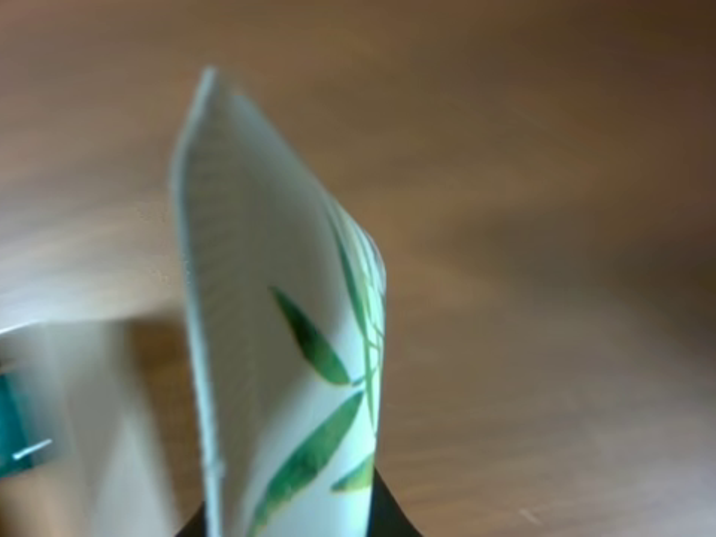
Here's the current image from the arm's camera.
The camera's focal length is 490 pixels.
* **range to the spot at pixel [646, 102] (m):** 0.37
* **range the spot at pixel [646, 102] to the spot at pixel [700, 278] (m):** 0.13
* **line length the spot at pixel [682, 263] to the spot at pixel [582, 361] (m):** 0.10
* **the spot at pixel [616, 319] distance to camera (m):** 0.36
